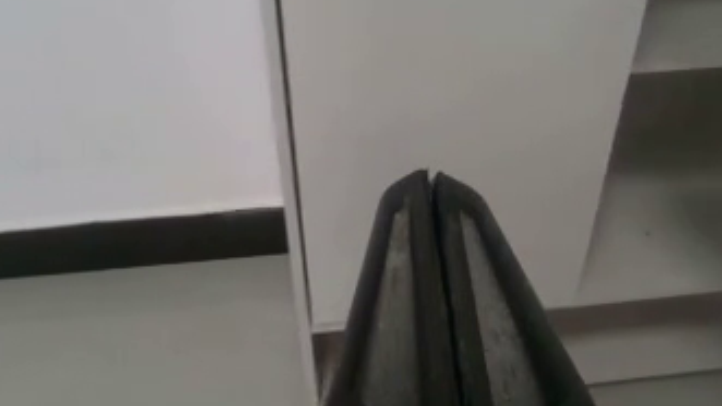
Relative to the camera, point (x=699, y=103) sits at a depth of 0.71 m.
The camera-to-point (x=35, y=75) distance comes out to 0.63 m.
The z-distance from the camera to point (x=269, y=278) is 0.74 m.
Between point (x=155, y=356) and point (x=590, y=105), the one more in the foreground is point (x=590, y=105).
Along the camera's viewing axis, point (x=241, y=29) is 0.63 m out.
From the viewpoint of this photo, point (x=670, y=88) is 0.72 m away.
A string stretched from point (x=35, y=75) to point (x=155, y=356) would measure 0.28 m.
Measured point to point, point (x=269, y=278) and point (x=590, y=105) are 0.41 m apart.
